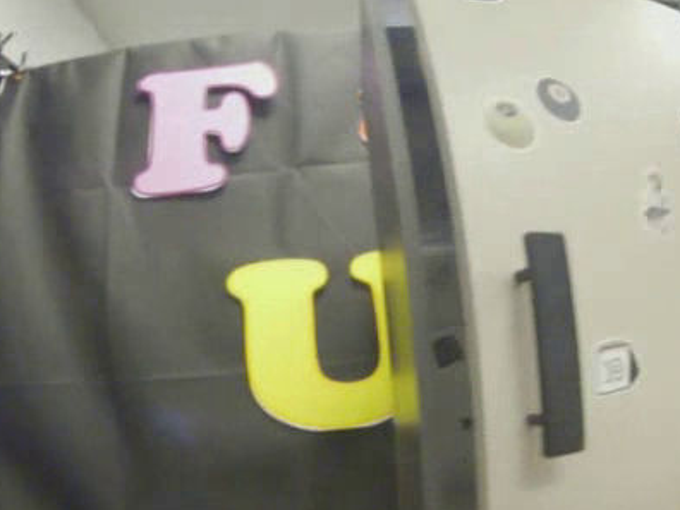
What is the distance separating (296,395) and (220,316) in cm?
21.1

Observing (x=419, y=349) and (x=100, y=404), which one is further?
(x=100, y=404)

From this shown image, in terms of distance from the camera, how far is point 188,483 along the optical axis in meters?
0.830

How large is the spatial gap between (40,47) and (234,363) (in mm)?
2141

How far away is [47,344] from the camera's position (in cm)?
90.9

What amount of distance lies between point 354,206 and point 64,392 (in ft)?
2.195

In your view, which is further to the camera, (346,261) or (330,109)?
(330,109)

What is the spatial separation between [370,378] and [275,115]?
2.159ft

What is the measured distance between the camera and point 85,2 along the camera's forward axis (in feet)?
8.580

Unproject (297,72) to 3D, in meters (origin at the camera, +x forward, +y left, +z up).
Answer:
(1.196, 0.091, 0.477)

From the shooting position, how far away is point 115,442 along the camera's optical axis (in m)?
0.851

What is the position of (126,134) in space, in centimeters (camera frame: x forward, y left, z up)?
(112.1, 46.4, 31.1)

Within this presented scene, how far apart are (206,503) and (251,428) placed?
0.172 metres

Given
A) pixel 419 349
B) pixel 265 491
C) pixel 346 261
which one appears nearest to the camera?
pixel 419 349

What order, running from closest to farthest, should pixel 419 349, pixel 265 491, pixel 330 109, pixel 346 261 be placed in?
pixel 419 349, pixel 265 491, pixel 346 261, pixel 330 109

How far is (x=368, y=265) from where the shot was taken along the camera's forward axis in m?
0.958

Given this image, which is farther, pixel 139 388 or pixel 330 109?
pixel 330 109

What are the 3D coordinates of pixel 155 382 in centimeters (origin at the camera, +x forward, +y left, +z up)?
(89.4, 32.3, -24.8)

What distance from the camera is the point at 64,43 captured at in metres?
2.362

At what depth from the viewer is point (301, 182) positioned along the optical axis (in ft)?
3.490

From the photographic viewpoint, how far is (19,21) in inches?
75.46

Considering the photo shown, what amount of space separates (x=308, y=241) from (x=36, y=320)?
0.550 metres

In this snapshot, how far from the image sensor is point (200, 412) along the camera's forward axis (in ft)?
2.870
